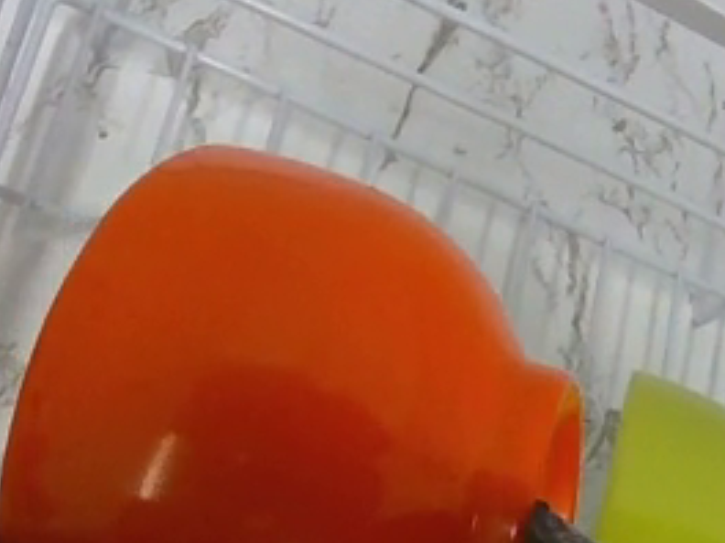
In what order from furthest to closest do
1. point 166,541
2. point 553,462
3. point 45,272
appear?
1. point 45,272
2. point 553,462
3. point 166,541

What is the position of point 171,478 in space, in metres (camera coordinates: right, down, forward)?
(-0.022, 0.024, 0.120)

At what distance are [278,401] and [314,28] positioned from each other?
0.832ft

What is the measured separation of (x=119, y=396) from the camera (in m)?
0.123

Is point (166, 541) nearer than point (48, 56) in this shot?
Yes

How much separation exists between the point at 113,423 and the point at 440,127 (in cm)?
26.8

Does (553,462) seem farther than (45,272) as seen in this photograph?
No

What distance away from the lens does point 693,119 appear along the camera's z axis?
42.6 centimetres

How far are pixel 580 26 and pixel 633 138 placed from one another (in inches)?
1.81

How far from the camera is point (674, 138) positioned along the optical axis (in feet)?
1.377

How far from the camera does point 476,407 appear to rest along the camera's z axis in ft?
0.457

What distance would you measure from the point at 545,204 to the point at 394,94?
6.6 cm

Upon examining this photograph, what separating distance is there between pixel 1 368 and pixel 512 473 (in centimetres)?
19.5

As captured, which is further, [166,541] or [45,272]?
[45,272]

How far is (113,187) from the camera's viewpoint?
1.050 feet

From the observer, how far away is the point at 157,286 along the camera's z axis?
0.427ft

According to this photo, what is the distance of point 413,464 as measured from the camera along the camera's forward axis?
0.426 feet

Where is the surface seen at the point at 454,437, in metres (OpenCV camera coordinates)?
(0.011, 0.021, 0.135)

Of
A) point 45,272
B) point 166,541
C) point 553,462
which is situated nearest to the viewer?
point 166,541

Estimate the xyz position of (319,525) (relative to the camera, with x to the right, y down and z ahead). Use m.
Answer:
(-0.005, 0.030, 0.123)

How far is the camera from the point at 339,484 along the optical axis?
125mm

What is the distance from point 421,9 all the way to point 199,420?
0.286 m

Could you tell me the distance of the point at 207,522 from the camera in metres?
0.120
